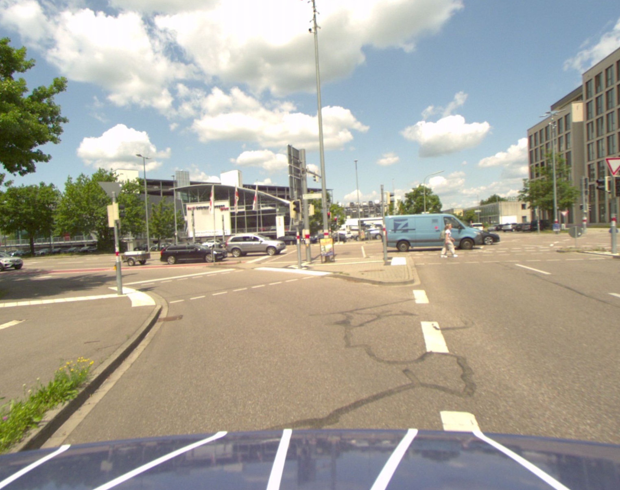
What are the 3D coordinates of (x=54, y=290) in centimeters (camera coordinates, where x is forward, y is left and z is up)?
(1499, 1085, -192)

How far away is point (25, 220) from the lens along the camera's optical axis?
5122cm

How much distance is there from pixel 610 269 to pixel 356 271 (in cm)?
823

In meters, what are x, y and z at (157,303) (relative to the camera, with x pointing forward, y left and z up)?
(10.87, 4.64, -1.77)

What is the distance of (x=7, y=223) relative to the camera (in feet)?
167

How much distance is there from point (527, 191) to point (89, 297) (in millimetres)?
59232

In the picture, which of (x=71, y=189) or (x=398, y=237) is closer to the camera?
(x=398, y=237)

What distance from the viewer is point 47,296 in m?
12.9

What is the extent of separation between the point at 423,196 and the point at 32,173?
51.7 meters

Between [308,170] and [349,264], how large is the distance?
241 inches

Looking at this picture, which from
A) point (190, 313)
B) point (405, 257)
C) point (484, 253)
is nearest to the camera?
point (190, 313)

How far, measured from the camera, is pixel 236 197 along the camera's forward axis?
161ft

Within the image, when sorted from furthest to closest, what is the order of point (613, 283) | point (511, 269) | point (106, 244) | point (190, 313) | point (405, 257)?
point (106, 244), point (405, 257), point (511, 269), point (613, 283), point (190, 313)

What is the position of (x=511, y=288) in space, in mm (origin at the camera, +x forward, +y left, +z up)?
(9693, -5031, -1091)

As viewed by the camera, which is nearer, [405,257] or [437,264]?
[437,264]

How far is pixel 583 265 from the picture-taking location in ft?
45.2

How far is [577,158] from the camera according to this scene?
234 feet

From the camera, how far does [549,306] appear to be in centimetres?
745

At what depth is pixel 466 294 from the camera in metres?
8.93

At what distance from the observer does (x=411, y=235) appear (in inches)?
913

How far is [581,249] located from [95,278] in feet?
90.9

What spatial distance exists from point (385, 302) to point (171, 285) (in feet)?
33.3

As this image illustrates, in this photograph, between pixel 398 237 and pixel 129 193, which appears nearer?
pixel 398 237
